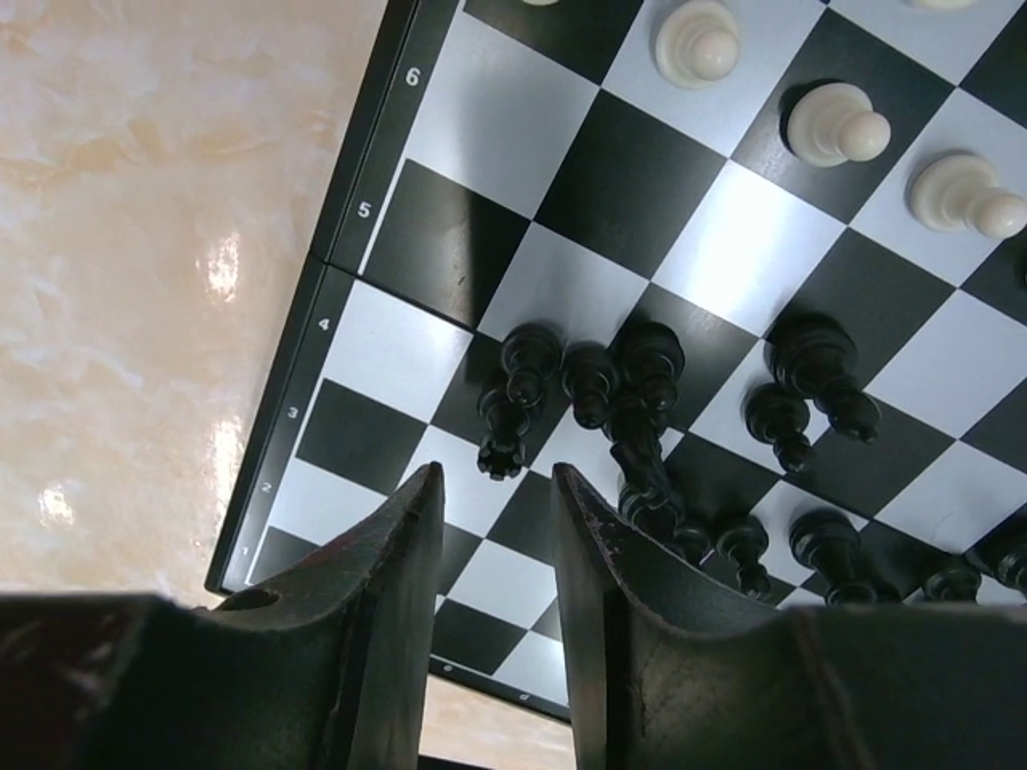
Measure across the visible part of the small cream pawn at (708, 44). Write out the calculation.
True size ≈ 1.5 cm
Opposite edges: (657, 44), (738, 44)
Apparent size = 738 - 657 = 81 px
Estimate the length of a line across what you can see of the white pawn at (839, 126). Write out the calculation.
True size ≈ 1.5 cm
Opposite edges: (839, 84), (839, 164)
Apparent size = 164 - 84 = 80 px
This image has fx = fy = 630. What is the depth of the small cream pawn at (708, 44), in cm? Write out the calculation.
Distance from the camera = focal length * true size / apparent size = 630 * 1.5 / 81 = 11.7 cm
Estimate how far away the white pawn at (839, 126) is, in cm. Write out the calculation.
Distance from the camera = focal length * true size / apparent size = 630 * 1.5 / 80 = 11.8 cm
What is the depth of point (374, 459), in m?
0.185
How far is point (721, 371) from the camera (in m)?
0.160
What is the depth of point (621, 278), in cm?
15.0
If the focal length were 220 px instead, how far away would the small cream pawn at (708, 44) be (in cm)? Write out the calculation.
Distance from the camera = focal length * true size / apparent size = 220 * 1.5 / 81 = 4.1 cm
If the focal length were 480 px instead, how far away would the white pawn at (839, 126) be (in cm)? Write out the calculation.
Distance from the camera = focal length * true size / apparent size = 480 * 1.5 / 80 = 9.0 cm
